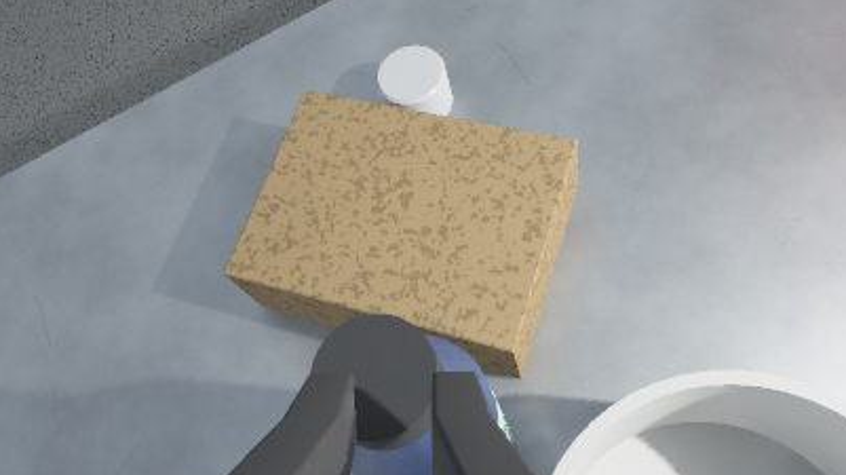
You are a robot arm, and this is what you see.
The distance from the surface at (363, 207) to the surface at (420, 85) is 7.5 cm.
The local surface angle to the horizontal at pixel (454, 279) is 0°.
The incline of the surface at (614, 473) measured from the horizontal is 0°.
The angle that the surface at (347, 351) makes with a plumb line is 90°.
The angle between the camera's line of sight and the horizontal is 63°.
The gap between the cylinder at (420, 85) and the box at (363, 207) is 1.2 cm.
